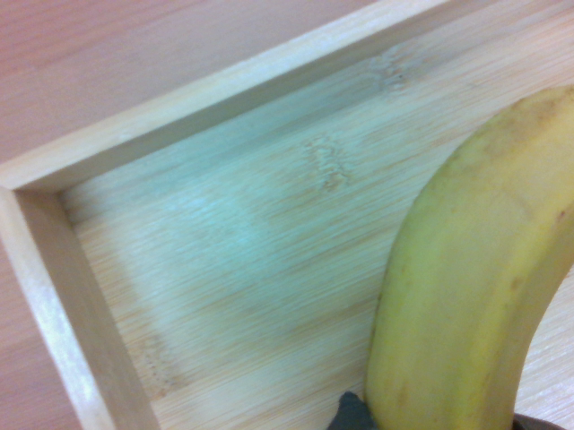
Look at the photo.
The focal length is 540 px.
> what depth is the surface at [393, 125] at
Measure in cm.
About 17.1 centimeters
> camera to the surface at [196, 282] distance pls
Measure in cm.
About 16.8 centimeters
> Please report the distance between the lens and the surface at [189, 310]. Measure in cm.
About 16.7 centimeters
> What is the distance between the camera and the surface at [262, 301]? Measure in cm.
About 16.9 centimeters
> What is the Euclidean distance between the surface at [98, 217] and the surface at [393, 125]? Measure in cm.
About 9.5 centimeters
